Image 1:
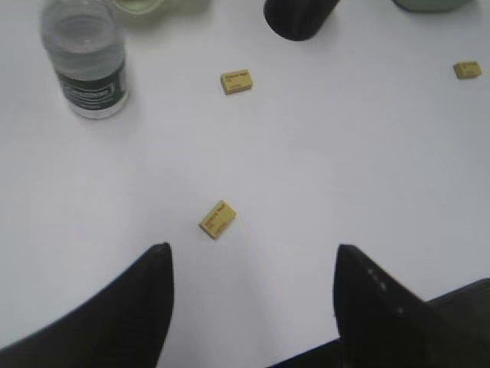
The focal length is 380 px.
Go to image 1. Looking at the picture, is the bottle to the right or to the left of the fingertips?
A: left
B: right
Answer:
A: left
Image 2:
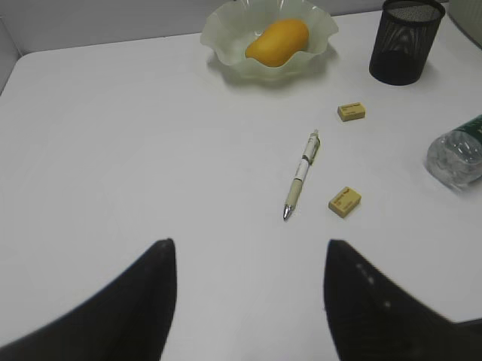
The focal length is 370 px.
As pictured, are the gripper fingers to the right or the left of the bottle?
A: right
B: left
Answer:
B: left
